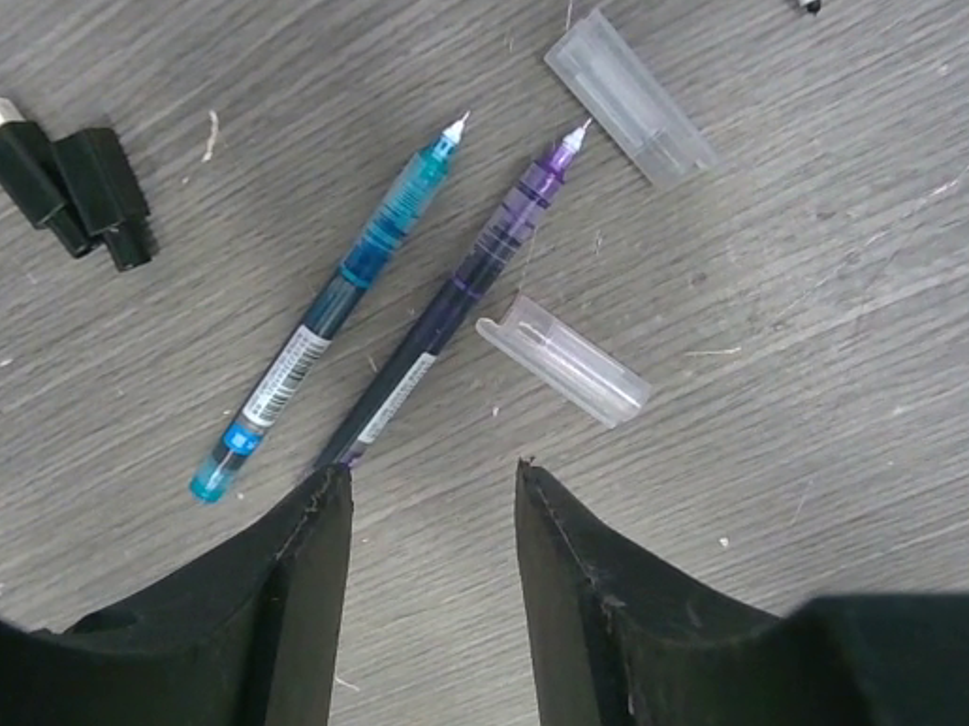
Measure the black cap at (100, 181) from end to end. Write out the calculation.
True size ≈ 3.3 cm
Edges: (78, 132), (138, 264)
Size in pixels = √((138 - 78)² + (264 - 132)²) = 145 px
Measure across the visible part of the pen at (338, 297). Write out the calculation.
True size ≈ 12.1 cm
Edges: (200, 500), (465, 114)
Size in pixels = √((465 - 200)² + (500 - 114)²) = 468 px
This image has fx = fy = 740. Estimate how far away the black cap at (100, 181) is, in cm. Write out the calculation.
Depth = focal length · true size / size in pixels = 740 · 3.3 / 145 = 16.8 cm
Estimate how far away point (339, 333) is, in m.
0.19
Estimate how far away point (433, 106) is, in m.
0.17
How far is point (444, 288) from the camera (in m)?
0.18
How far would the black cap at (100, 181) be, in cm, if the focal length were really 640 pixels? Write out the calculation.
Depth = focal length · true size / size in pixels = 640 · 3.3 / 145 = 14.6 cm
